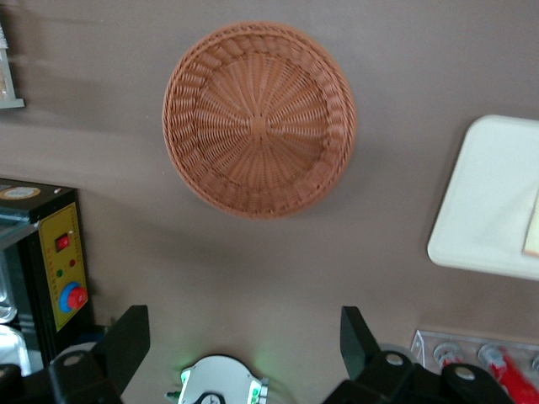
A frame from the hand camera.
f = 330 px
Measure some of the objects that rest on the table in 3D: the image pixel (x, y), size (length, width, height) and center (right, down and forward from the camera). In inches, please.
- round brown wicker basket: [258, 118], [11.1, 11.1, 2.2], [-0.6, -4.7, 20.4] in

